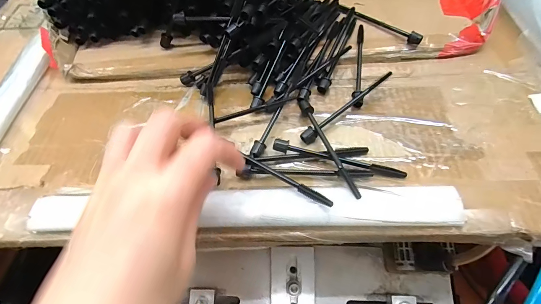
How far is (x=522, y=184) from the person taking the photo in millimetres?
223

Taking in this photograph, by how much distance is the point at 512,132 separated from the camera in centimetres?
25.0

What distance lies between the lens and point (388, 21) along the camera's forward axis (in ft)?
1.047

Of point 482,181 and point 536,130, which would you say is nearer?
point 482,181

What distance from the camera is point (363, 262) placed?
0.277m

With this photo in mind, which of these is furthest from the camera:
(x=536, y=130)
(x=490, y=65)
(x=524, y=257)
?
(x=490, y=65)

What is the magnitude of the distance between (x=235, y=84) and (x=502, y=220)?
0.237 m

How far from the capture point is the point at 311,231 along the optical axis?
20.9 centimetres

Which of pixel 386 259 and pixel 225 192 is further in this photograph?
pixel 386 259

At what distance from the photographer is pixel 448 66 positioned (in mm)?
299

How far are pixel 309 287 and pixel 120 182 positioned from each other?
19.1 cm

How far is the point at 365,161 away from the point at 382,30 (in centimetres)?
15.4

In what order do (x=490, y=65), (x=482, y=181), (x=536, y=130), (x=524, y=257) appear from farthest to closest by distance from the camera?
(x=490, y=65) > (x=536, y=130) > (x=482, y=181) > (x=524, y=257)

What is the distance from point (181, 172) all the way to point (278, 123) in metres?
0.134

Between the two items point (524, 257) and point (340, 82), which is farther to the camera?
point (340, 82)

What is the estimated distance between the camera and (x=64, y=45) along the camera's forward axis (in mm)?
316

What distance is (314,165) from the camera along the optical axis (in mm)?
242

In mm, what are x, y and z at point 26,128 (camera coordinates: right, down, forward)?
(-220, -21, 279)

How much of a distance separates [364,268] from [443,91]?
174mm

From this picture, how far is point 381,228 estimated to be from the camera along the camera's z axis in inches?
8.17

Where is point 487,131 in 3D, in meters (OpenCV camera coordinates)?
(0.176, -0.017, 0.252)

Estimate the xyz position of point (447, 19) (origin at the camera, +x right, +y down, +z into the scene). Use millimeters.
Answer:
(183, -137, 319)

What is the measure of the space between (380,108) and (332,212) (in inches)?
4.60
